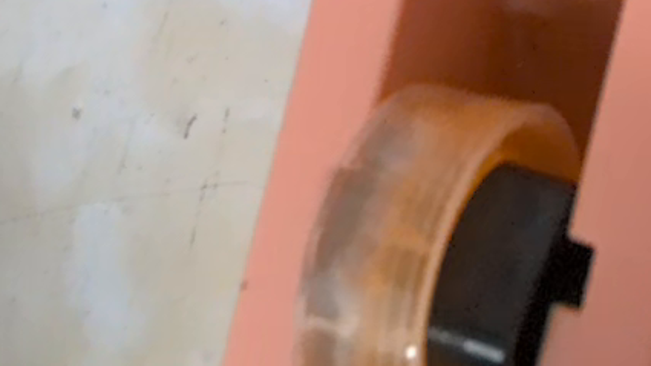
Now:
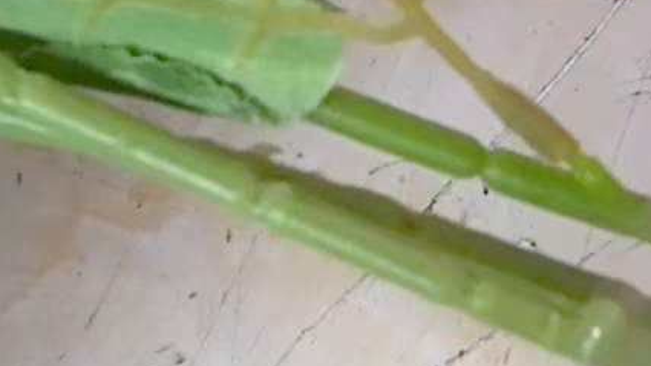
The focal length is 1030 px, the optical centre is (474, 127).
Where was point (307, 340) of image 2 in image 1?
out of view
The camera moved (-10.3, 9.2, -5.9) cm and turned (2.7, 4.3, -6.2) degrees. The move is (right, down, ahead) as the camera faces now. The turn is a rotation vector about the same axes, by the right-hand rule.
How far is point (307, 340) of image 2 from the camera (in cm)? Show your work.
Match in image 1: out of view, so can't triangulate
Depth by eye ~ 22.8 cm
